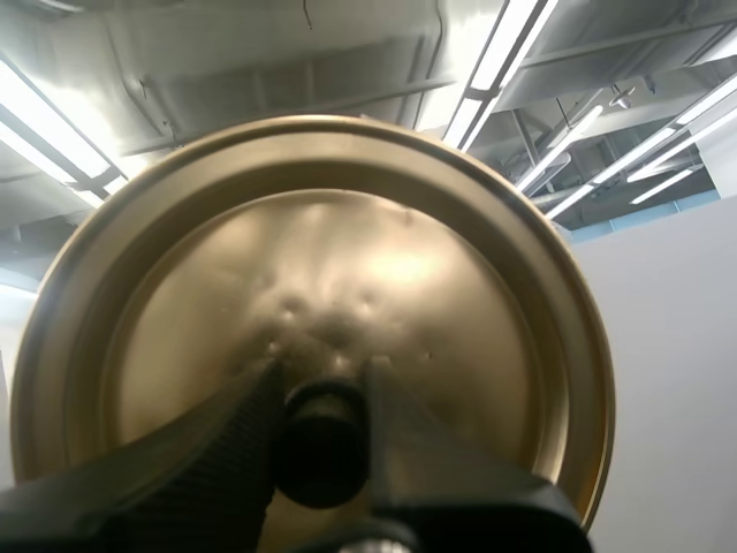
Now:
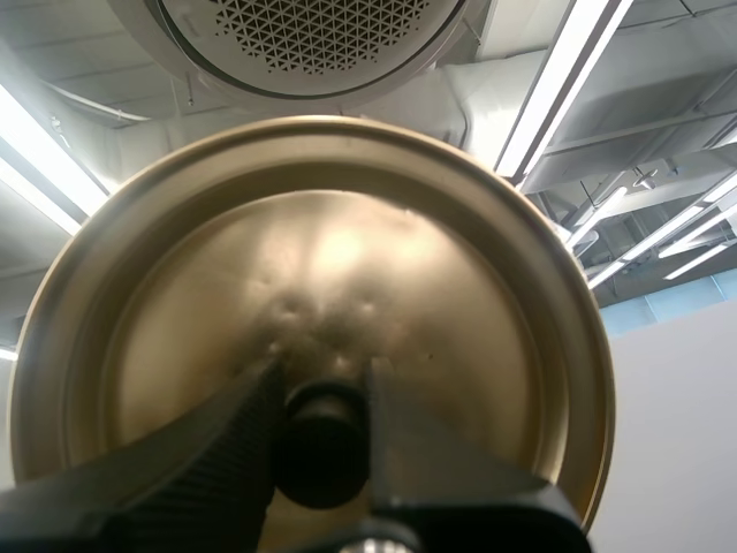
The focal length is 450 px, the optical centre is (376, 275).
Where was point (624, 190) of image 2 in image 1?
[600, 109]
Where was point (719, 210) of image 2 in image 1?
[689, 133]
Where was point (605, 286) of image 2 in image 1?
[573, 210]
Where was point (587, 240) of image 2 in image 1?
[559, 162]
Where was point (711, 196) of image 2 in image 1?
[683, 118]
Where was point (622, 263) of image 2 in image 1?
[591, 186]
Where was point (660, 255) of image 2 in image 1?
[628, 179]
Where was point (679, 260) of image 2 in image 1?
[646, 185]
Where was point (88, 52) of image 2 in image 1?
out of view
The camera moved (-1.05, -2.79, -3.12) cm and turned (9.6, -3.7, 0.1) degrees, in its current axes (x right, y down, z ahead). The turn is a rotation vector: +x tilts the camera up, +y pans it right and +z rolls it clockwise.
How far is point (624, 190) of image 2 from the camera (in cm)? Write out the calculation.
Same point in image 1: (600, 109)
Lens distortion: small
With the camera's turn undone = (600, 109) rotated by (-9.6, 3.7, -0.1) degrees = (626, 186)
Disparity in y = 186 − 190 = -4 px, too small to triangulate
Estimated depth ≈ 323.6 cm
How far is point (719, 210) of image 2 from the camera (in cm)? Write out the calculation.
Same point in image 1: (689, 133)
Lens distortion: small
With the camera's turn undone = (689, 133) rotated by (-9.6, 3.7, -0.1) degrees = (721, 207)
Disparity in y = 207 − 210 = -3 px, too small to triangulate
Estimated depth ≈ 443.8 cm
